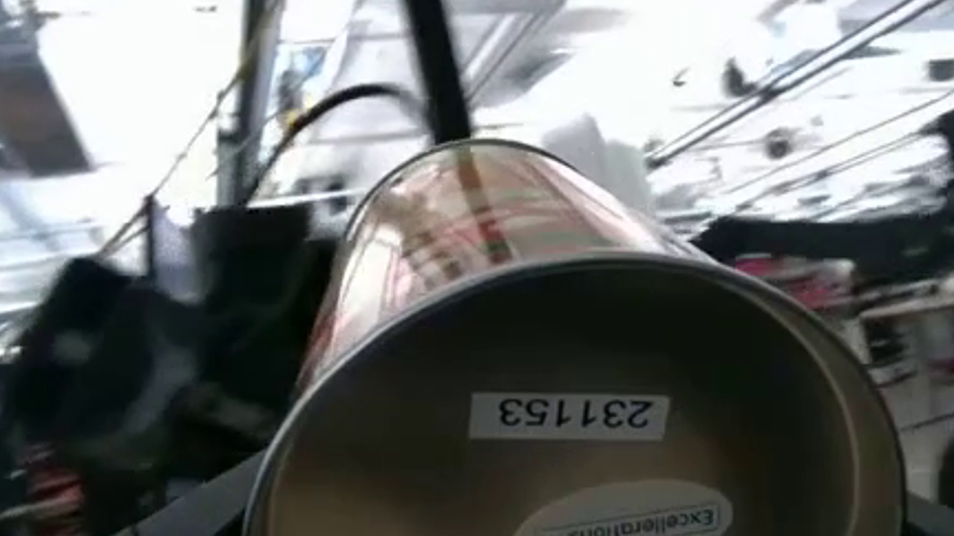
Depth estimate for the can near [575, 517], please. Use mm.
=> Roughly 81mm.
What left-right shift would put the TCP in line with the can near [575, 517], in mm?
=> Right: 1mm.
